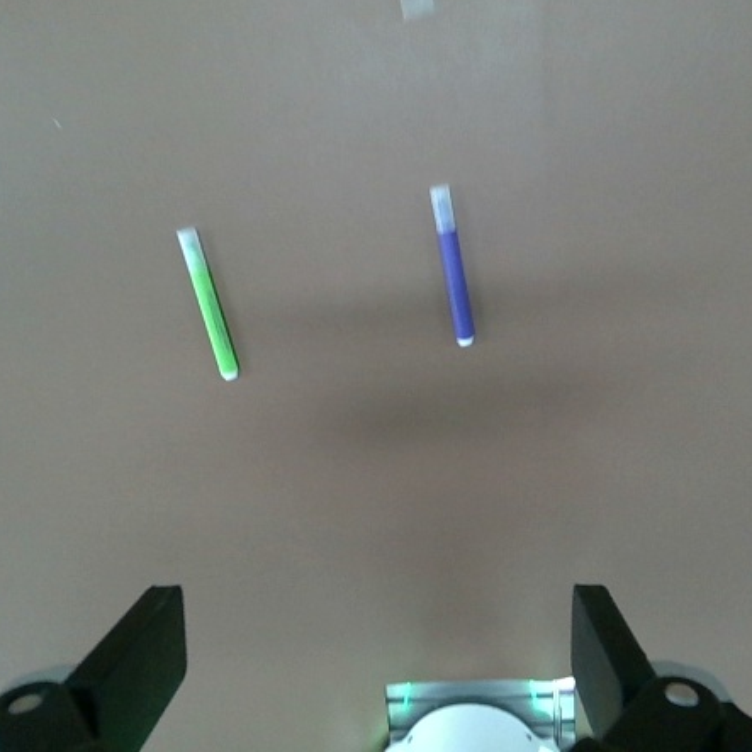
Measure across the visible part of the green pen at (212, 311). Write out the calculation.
Actual span: about 13.4 cm
Opposite edges: (186, 228), (233, 379)
Span in pixels = sqrt((233 - 186)^2 + (379 - 228)^2) = 158 px
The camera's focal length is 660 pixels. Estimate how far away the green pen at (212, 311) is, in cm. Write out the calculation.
Depth = focal length * actual span / span in pixels = 660 * 13.4 / 158 = 56.0 cm
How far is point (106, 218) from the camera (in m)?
0.548
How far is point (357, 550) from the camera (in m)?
0.631
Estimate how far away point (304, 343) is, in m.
0.572
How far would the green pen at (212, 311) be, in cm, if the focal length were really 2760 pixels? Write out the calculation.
Depth = focal length * actual span / span in pixels = 2760 * 13.4 / 158 = 234.1 cm
